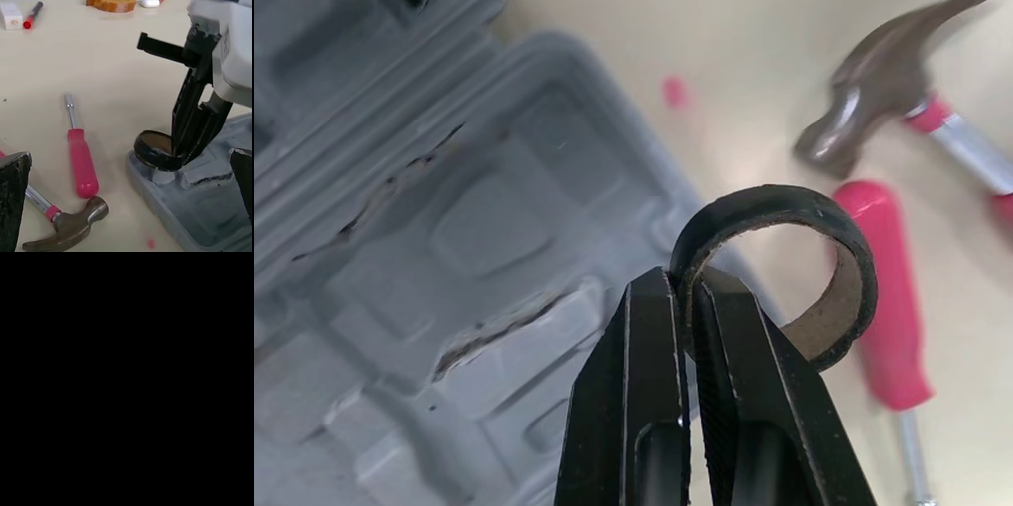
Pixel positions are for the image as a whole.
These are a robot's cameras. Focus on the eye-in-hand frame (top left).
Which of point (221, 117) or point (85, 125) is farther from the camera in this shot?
point (85, 125)

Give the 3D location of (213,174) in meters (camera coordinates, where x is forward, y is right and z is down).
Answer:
(0.293, 0.085, 0.047)

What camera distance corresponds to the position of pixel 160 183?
0.276 metres

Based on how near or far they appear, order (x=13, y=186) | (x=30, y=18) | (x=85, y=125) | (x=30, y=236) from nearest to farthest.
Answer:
(x=13, y=186), (x=30, y=236), (x=85, y=125), (x=30, y=18)

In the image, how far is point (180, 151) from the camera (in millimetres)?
227

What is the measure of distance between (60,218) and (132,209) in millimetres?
67

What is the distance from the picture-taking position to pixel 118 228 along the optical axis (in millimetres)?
243

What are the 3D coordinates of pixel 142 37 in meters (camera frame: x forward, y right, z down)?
(0.239, 0.013, -0.070)

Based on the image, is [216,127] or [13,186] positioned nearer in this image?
[13,186]

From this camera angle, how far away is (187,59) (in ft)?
0.674

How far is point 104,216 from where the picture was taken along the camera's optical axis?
0.238m

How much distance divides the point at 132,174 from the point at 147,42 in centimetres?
11.7

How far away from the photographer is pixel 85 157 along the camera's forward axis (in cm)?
27.3

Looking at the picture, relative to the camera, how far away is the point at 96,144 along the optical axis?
31.2 cm

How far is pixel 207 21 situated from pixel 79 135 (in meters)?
0.163

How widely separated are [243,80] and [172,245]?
0.155 metres

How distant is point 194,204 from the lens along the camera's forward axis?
10.46 inches
